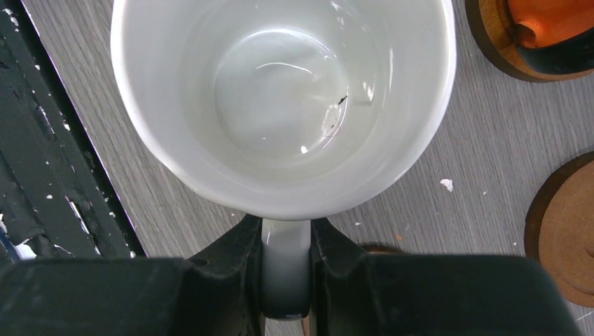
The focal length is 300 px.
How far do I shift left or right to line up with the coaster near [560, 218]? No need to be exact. Right 18 cm.
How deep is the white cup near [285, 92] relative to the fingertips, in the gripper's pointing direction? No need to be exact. 4 cm.
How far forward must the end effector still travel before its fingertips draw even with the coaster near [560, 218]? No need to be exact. 2 cm.
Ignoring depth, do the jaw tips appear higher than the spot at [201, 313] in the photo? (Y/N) Y.
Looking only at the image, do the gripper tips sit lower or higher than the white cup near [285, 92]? Lower.
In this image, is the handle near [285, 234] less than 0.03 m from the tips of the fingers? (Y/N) N.
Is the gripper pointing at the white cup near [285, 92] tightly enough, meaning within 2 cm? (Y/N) N.
